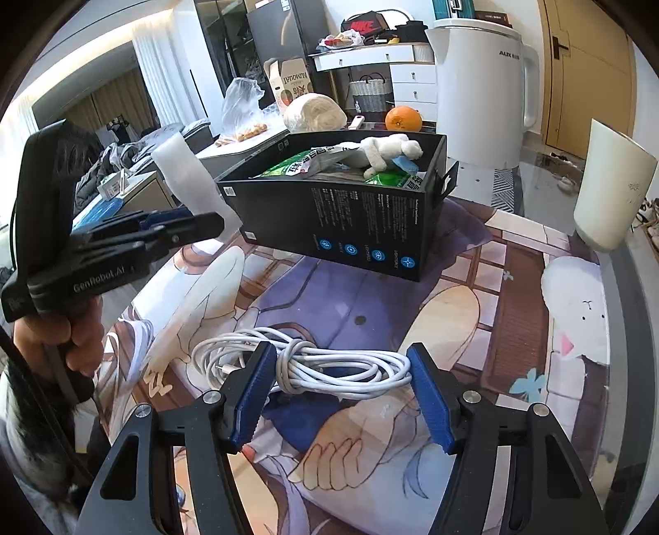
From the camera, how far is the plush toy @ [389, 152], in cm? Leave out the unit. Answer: 17.5
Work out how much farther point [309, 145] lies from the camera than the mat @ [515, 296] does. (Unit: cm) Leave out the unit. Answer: 9.8
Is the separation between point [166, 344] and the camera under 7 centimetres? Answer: No
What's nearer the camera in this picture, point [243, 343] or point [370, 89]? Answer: point [243, 343]
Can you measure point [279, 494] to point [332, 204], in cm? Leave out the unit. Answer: 17.9
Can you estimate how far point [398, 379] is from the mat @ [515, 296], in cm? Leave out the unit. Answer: 11.9
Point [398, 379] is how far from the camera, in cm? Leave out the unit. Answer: 10.4
